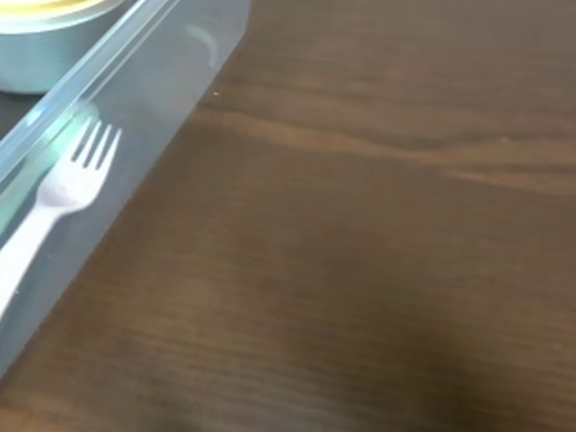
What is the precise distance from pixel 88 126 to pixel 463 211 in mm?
184

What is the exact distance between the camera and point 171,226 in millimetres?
272

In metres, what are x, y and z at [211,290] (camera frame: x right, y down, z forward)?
(-0.032, 0.031, 0.252)

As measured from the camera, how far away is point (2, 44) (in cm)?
27.2

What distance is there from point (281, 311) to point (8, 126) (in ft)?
0.561

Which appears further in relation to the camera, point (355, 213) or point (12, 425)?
point (355, 213)

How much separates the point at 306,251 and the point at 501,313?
0.271ft

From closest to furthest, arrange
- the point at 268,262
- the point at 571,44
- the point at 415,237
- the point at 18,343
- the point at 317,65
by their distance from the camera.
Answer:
1. the point at 18,343
2. the point at 268,262
3. the point at 415,237
4. the point at 317,65
5. the point at 571,44

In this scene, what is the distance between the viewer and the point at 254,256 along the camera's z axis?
10.52 inches

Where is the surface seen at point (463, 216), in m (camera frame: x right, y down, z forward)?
(0.078, 0.001, 0.299)

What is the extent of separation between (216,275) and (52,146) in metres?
0.105

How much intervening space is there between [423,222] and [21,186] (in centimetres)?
18.9

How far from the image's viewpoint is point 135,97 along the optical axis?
230mm

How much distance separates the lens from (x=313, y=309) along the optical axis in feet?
0.830

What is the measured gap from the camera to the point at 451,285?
272 mm

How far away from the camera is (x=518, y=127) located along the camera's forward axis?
349 mm

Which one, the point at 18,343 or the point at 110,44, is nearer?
the point at 110,44

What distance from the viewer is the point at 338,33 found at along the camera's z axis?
1.284ft

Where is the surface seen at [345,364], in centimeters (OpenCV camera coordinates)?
(2.1, 5.7, 23.8)

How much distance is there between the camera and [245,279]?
0.848ft

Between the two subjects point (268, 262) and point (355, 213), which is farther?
point (355, 213)

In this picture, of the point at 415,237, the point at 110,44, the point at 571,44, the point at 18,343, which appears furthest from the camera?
the point at 571,44

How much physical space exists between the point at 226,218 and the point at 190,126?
0.219ft
